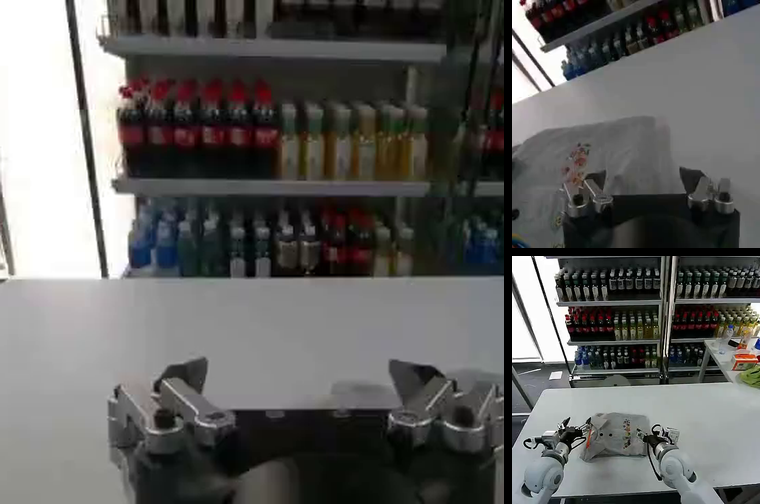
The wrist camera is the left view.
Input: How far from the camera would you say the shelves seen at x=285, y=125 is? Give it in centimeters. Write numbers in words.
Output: one hundred twenty-three centimetres
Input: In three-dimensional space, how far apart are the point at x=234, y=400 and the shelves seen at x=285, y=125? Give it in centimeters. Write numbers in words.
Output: ninety-nine centimetres
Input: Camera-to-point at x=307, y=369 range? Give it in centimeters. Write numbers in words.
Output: thirty-nine centimetres
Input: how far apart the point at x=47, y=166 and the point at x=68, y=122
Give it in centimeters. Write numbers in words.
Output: twenty-one centimetres
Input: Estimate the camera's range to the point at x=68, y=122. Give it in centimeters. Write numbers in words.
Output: one hundred eighty-two centimetres
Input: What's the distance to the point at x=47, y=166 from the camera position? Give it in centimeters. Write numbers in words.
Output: one hundred eighty-nine centimetres
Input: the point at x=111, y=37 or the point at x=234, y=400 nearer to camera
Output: the point at x=234, y=400
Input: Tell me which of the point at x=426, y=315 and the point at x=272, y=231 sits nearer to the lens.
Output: the point at x=426, y=315
